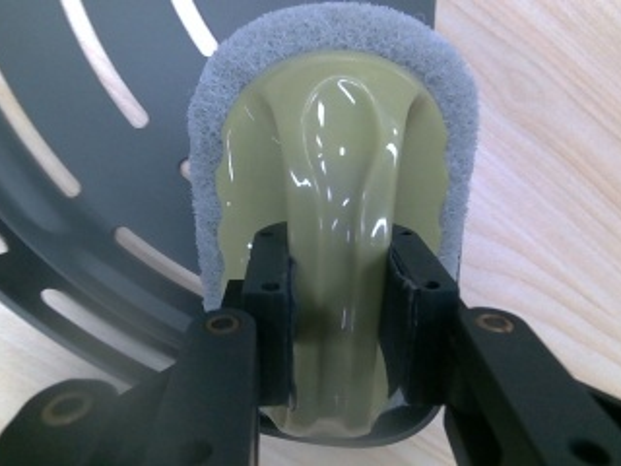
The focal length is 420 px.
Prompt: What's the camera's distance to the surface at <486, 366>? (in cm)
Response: About 6.2 centimeters from the camera.

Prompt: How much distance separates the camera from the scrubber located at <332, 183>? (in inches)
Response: It's roughly 3.4 inches from the lens.

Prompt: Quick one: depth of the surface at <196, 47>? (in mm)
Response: Around 167 millimeters.

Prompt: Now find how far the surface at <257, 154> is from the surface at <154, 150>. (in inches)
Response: It's about 3.5 inches.

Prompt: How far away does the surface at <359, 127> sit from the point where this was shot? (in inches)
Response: 3.4 inches from the camera.

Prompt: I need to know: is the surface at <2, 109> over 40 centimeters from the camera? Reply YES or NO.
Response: NO

